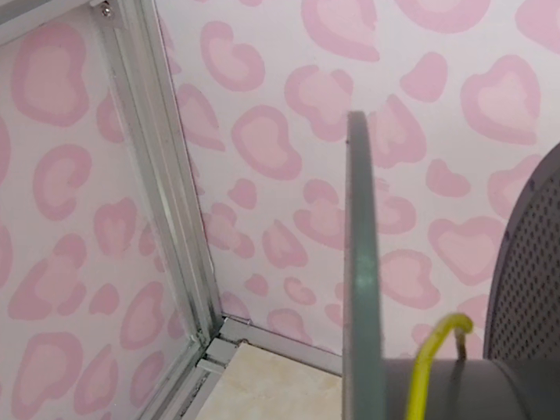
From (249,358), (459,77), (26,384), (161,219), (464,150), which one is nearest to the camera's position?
(459,77)

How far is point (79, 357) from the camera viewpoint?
20.51 inches

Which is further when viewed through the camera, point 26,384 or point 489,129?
point 26,384

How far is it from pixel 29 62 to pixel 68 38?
0.04m

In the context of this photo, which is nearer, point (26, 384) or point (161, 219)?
point (26, 384)

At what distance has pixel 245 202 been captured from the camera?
53.9 cm

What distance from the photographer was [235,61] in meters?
0.45

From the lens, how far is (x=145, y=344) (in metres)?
0.60

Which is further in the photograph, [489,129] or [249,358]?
[249,358]

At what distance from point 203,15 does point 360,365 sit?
0.41 meters

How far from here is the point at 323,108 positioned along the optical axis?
430mm

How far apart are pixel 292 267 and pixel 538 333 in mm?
420

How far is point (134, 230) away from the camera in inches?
21.34

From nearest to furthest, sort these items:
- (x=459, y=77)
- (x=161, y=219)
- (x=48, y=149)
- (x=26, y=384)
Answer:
(x=459, y=77), (x=48, y=149), (x=26, y=384), (x=161, y=219)

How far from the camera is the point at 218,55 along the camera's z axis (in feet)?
1.47

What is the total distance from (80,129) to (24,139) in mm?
49

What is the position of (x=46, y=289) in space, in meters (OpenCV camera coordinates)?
(-0.187, 0.062, 0.468)

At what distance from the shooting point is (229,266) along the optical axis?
0.61 metres

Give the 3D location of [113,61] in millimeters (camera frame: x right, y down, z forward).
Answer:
(-132, -114, 460)

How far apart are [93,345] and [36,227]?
0.458ft

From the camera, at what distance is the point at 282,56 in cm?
42.1

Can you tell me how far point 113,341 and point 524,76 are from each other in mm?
446

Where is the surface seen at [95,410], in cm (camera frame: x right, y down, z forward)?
(-17.8, 18.7, 55.6)
